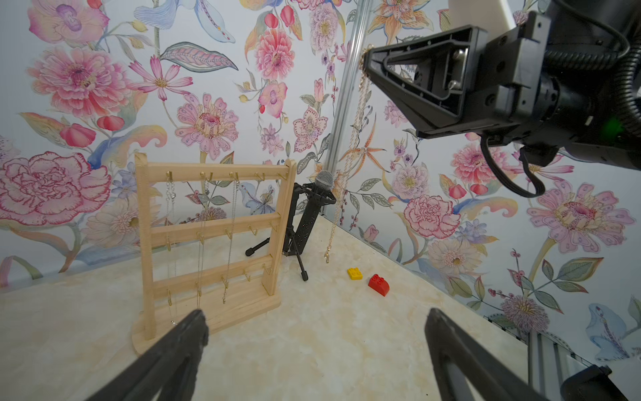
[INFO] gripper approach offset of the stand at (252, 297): 26 centimeters.
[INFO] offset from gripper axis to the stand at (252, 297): Left by 13 centimeters, down by 30 centimeters.
